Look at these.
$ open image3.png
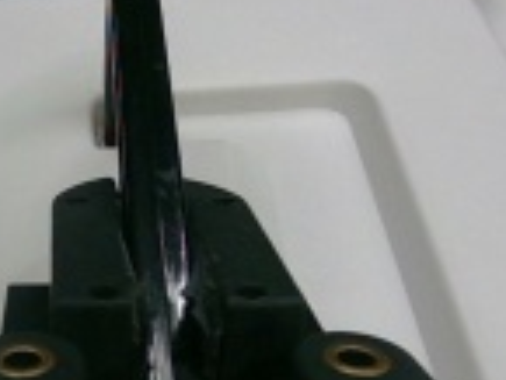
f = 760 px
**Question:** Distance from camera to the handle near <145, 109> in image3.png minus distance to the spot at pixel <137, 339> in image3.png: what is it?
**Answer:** 3.6 cm

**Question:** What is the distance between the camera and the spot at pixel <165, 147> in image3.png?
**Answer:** 11.2 cm

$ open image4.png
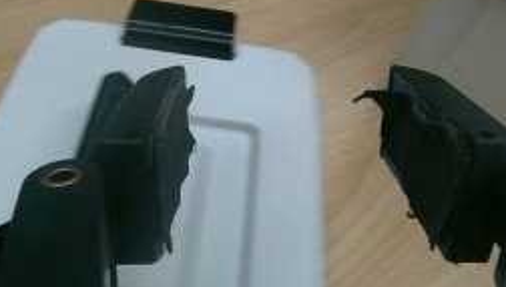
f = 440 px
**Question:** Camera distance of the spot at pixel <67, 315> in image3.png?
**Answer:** 8.0 cm

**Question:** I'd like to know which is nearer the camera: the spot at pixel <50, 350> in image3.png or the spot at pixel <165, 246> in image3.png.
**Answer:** The spot at pixel <50, 350> in image3.png

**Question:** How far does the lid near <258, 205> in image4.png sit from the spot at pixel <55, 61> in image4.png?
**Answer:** 14.2 cm

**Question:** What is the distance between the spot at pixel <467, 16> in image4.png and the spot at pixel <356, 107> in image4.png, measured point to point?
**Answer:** 9.7 cm

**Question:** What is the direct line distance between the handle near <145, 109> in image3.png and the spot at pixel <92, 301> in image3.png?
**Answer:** 4.5 cm

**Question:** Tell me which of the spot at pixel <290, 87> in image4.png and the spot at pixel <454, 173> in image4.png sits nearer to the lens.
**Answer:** The spot at pixel <454, 173> in image4.png

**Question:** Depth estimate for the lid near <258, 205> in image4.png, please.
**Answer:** 22.2 cm

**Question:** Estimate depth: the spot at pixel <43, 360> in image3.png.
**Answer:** 7.4 cm

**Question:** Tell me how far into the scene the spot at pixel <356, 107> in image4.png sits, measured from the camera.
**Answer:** 29.8 cm

